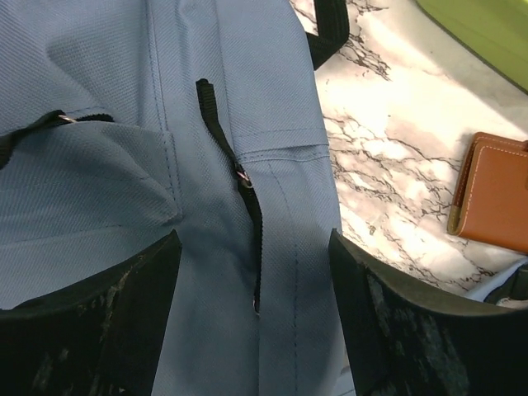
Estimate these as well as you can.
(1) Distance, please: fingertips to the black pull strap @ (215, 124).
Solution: Right now, the black pull strap @ (215, 124) is 5.9 cm from the gripper tips.
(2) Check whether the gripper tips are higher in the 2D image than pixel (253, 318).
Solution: Yes.
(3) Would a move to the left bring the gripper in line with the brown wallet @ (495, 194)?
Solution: No
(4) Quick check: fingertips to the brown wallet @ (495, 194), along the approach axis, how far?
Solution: Along the gripper's pointing direction, the brown wallet @ (495, 194) lies ahead of the fingertips by 7.0 cm.
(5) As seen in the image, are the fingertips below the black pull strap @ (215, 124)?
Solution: Yes.
